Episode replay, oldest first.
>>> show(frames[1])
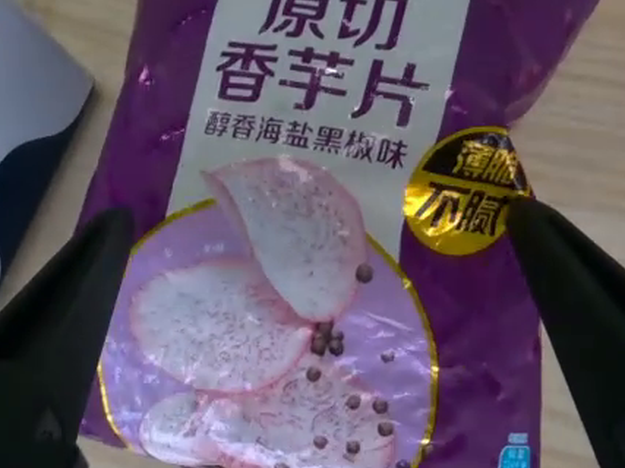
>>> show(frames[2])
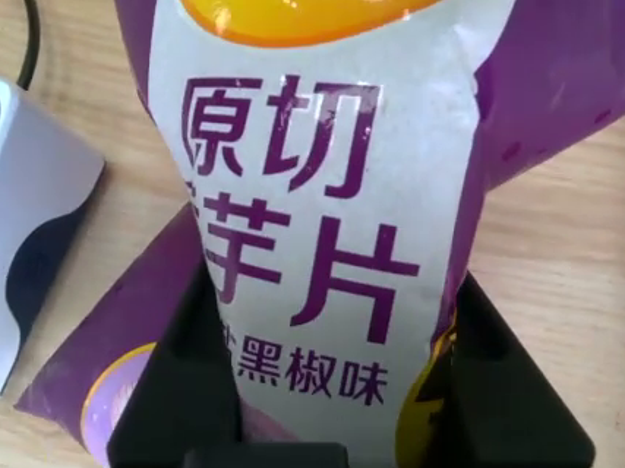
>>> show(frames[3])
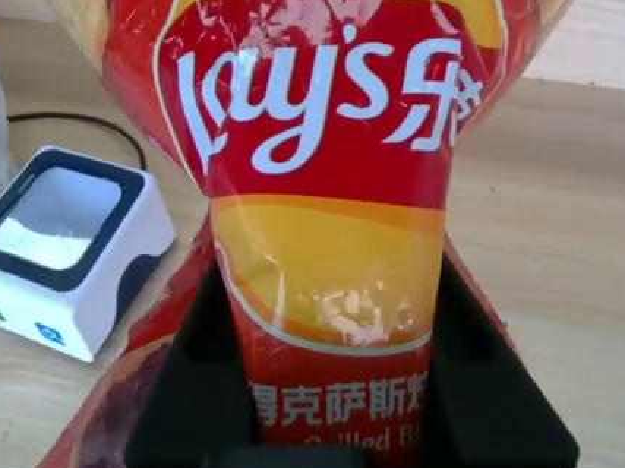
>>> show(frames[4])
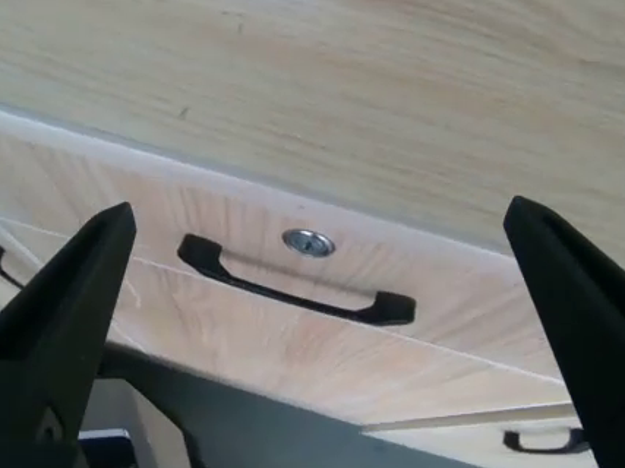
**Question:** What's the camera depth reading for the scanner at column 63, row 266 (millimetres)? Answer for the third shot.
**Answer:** 263 mm

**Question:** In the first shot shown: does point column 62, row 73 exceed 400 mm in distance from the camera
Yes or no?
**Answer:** No

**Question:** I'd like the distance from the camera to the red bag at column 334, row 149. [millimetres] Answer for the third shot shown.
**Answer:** 65 mm

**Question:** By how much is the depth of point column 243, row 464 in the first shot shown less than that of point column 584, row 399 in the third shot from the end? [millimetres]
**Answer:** 73 mm

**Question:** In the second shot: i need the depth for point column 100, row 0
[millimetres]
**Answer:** 240 mm

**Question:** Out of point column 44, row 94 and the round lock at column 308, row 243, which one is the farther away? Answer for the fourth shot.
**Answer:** The round lock at column 308, row 243

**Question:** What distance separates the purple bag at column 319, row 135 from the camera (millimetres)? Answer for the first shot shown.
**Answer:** 130 mm

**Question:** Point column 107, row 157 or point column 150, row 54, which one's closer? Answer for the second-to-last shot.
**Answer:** Point column 150, row 54

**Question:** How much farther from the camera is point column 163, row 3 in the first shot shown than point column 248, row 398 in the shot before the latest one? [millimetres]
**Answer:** 72 mm

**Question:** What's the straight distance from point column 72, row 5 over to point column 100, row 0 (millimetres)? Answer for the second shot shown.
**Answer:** 15 mm

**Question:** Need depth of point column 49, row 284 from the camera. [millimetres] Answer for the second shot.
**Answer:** 200 mm

